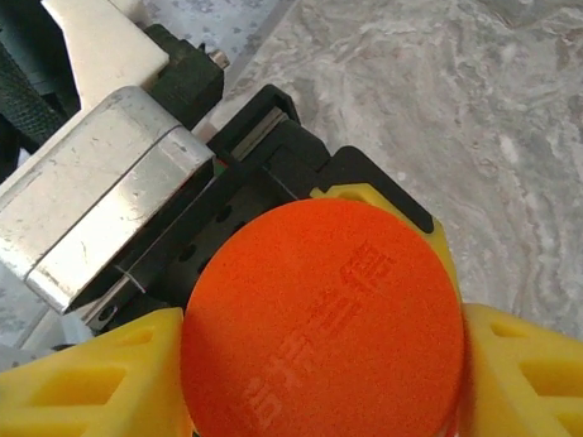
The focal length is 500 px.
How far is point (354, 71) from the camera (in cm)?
63.9
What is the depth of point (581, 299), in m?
0.386
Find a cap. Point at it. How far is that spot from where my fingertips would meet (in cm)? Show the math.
Where the fingertips would meet: pixel (322, 337), depth ≈ 9.3 cm
Cap: pixel (321, 339), depth ≈ 8.0 cm
Ahead = object depth − fingertip depth = 8.0 − 9.3 = -1.3 cm
Right of the fingertips ≈ 0.0 cm
Down from the fingertips ≈ -0.5 cm
Straight-line distance = √(ahead² + right² + down²) = √((-1.3)² + 0.0² + (-0.5)²) = 1.4 cm
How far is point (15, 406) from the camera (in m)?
0.061
